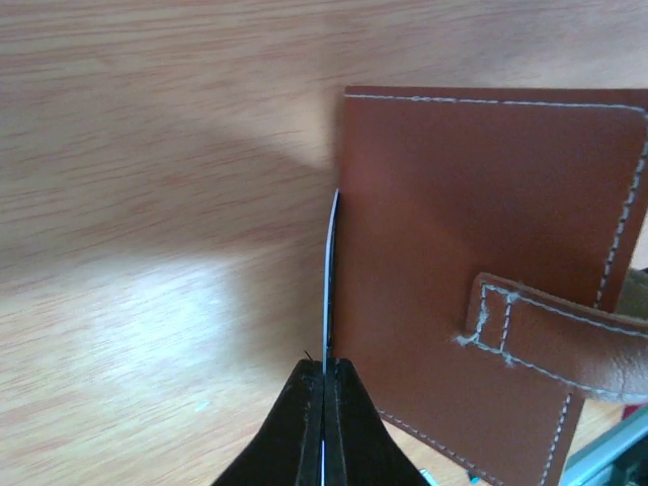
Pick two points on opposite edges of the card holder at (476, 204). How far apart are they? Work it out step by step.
Real size ≈ 7.6 cm
Opposite edges: (336, 285), (623, 288)
Apparent size = √((623 - 336)² + (288 - 285)²) = 287 px
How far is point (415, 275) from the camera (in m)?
0.11
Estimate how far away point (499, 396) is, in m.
0.10
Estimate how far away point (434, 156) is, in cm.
9.7
